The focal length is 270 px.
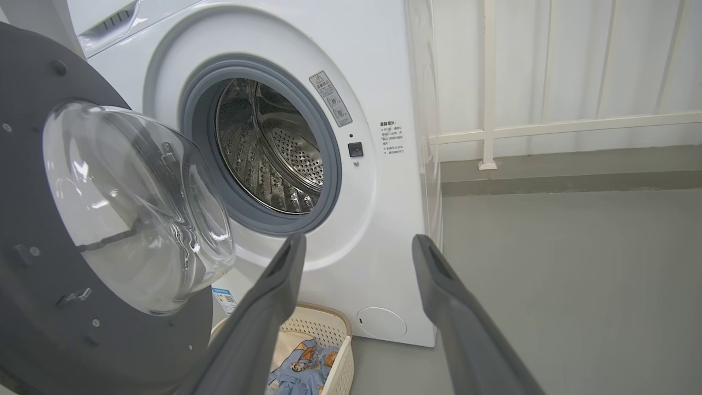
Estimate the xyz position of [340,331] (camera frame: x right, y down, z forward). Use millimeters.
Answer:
(-16, 270, 542)

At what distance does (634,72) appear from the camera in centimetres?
85.2

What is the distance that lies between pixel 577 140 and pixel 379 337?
111.8 cm

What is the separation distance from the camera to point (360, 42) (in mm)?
322

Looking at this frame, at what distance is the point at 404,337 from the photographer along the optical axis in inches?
21.76

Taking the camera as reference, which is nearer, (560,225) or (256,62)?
(256,62)

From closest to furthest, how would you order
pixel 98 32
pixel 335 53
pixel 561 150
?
pixel 335 53
pixel 98 32
pixel 561 150

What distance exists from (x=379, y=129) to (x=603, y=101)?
1.025 metres

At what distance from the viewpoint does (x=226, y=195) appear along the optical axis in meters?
0.573

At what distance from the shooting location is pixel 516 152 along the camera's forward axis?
3.761ft

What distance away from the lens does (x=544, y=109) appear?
3.199 feet

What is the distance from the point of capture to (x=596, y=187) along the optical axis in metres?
0.958

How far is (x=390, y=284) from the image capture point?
1.620ft

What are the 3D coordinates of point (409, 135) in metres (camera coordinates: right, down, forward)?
(0.080, -0.082, 0.356)

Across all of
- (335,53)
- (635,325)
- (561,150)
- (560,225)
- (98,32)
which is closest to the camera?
(335,53)

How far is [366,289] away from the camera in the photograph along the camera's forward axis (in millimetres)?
521

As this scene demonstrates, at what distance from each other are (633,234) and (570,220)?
0.520ft

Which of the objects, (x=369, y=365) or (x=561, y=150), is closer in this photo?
(x=369, y=365)

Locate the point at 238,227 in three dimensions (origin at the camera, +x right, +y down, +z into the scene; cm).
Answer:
(-23.7, 6.4, 57.8)

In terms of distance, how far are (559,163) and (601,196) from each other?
183 mm

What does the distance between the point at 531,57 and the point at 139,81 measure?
1.156m

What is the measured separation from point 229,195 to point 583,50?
47.23 inches

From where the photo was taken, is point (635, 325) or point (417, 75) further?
point (635, 325)
